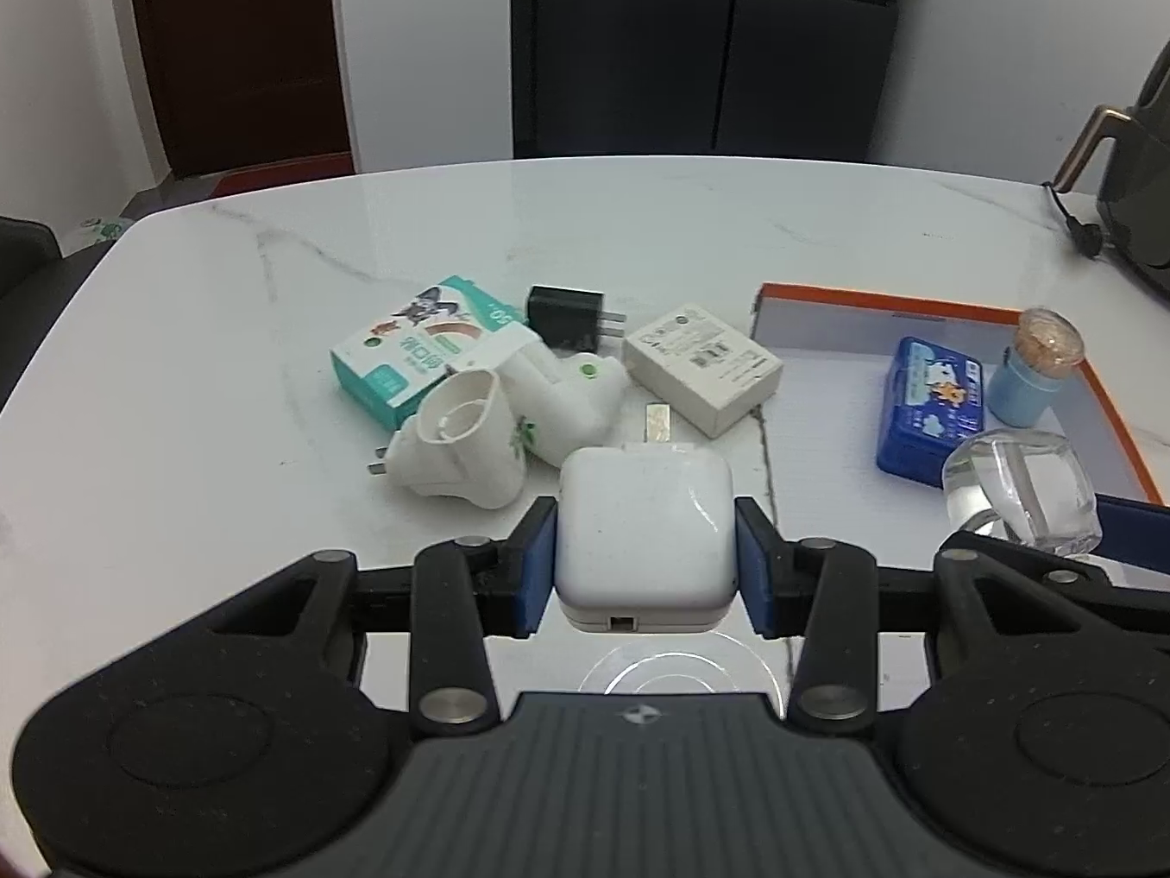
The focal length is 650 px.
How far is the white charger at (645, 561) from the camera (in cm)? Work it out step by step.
True size ≈ 4.1 cm
Edges: (645, 442), (645, 632)
Size in pixels = 632 - 442 = 190 px
Distance = focal length · true size / size in pixels = 650 · 4.1 / 190 = 14.0 cm
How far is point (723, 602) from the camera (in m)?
0.123
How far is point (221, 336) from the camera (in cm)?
37.3
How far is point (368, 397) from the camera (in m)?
0.324
